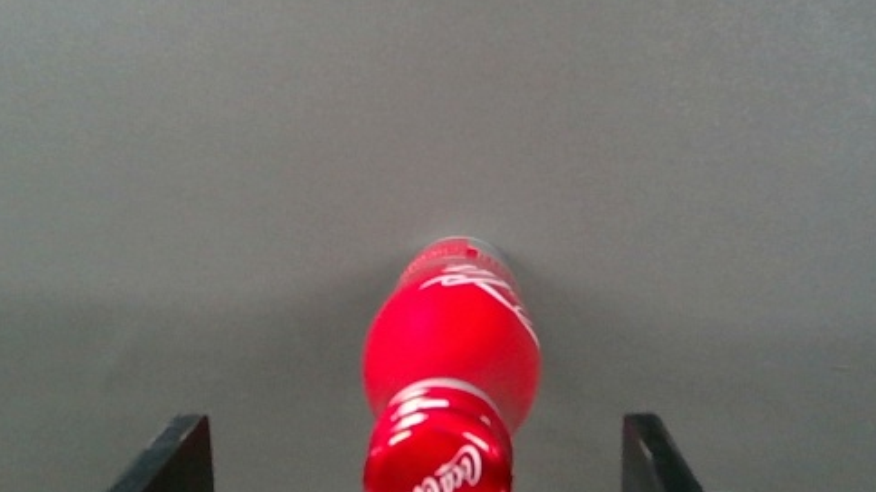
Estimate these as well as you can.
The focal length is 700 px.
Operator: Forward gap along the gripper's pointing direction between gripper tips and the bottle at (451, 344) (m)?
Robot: 0.022
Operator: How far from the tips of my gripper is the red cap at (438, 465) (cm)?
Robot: 1.7
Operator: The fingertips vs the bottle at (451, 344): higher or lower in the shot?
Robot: lower
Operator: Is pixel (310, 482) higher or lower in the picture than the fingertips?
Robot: lower
